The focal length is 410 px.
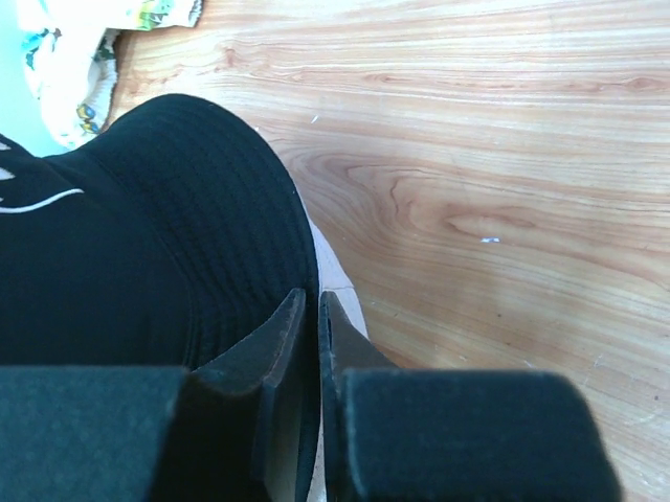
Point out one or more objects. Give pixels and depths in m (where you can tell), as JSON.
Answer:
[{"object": "cream brim", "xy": [343, 288]}, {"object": "black brim", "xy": [209, 230], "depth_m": 0.168}]

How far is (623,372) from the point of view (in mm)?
179

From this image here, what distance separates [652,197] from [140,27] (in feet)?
1.685

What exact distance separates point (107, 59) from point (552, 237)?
564 millimetres

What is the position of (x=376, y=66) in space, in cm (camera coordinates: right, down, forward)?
(3.2, -12.9, 28.8)

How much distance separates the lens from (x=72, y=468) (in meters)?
0.029

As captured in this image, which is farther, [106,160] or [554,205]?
[554,205]

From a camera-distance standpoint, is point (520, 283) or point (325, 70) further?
point (325, 70)

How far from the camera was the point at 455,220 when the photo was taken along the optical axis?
236 millimetres

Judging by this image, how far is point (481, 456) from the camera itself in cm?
2.9

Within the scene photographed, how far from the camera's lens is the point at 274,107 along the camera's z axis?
344 millimetres

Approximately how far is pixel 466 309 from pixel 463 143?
0.318ft

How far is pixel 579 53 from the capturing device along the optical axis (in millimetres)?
211

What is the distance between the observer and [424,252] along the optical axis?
24.4 cm

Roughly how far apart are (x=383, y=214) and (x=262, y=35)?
0.739 ft

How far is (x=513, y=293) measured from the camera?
211 millimetres

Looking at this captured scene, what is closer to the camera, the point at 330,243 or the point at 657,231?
the point at 657,231

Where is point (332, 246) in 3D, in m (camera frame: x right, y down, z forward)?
(0.000, -0.001, 0.284)
